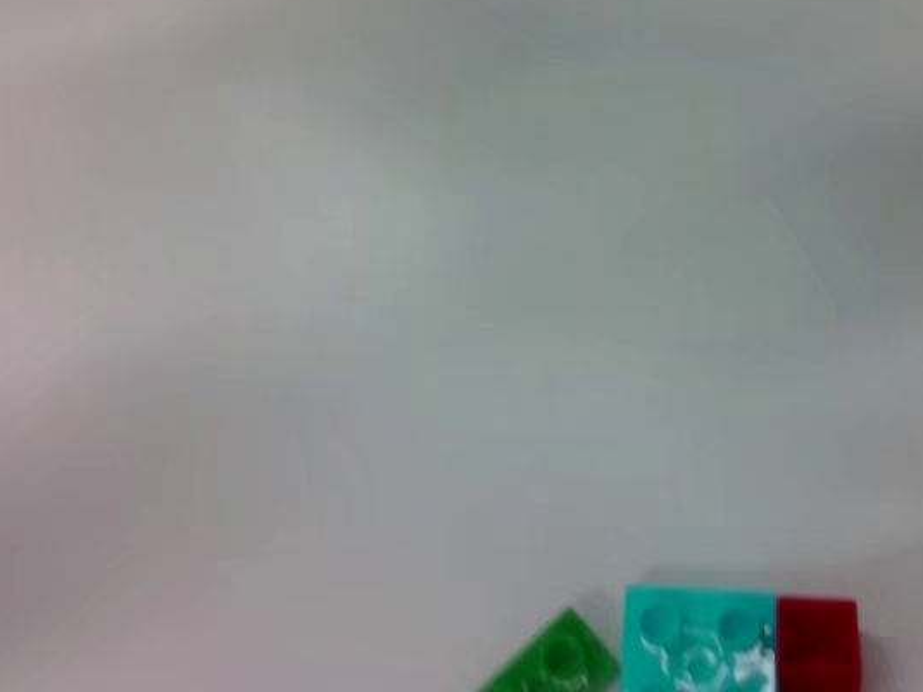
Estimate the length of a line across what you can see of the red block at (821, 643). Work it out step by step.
Real size ≈ 1.6 cm
Edge pixels: (778, 643), (861, 643)
Size in pixels = 861 − 778 = 83 px
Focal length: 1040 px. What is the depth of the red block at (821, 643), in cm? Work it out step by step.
Distance from the camera = focal length × real size / size in pixels = 1040 × 1.6 / 83 = 20.0 cm
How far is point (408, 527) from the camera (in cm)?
24.5
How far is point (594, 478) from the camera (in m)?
0.241
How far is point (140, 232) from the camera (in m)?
0.309
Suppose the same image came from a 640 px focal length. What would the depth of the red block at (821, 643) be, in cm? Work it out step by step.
Distance from the camera = focal length × real size / size in pixels = 640 × 1.6 / 83 = 12.3 cm
